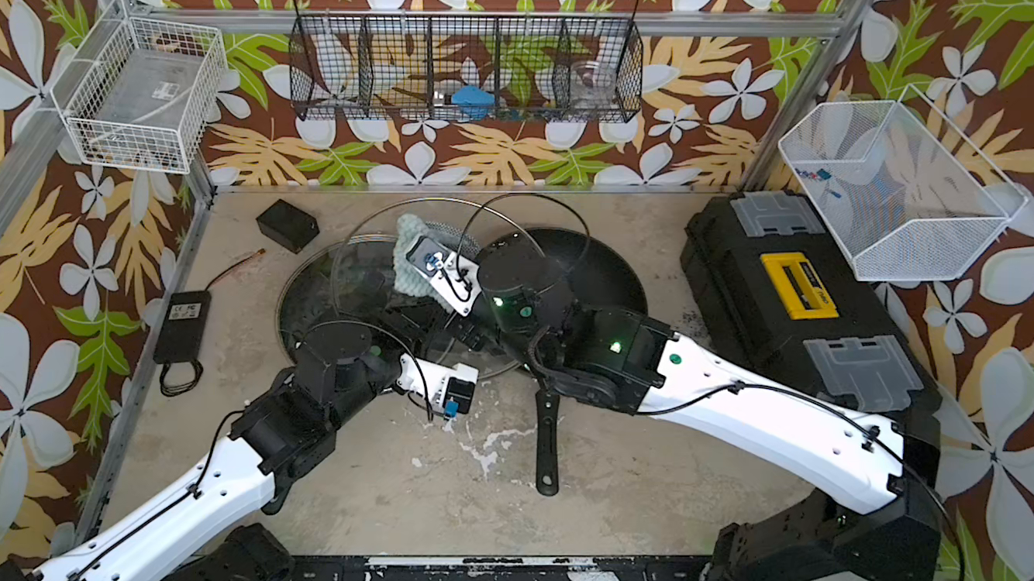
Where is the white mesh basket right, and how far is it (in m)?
(906, 196), 0.832 m
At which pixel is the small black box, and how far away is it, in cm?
(281, 221), 114.6 cm
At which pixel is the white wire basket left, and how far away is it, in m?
(142, 93), 0.871 m
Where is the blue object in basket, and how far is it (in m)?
(475, 101), 0.952 m
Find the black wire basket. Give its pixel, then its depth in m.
(502, 60), 0.996 m
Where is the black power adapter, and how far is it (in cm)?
(184, 328), 100.1 cm
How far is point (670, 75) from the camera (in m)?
1.050
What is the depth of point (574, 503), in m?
0.836
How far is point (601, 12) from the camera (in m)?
0.950
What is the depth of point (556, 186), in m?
1.276
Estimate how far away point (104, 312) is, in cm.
90.8
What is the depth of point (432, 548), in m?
0.799
